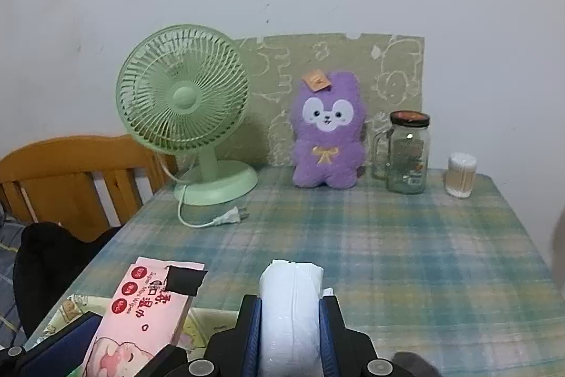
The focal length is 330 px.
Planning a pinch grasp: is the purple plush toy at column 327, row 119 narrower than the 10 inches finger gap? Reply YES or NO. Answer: YES
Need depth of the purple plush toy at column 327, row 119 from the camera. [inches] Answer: The depth at the purple plush toy at column 327, row 119 is 21.8 inches.
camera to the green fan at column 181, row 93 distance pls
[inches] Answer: The camera is separated from the green fan at column 181, row 93 by 17.1 inches.
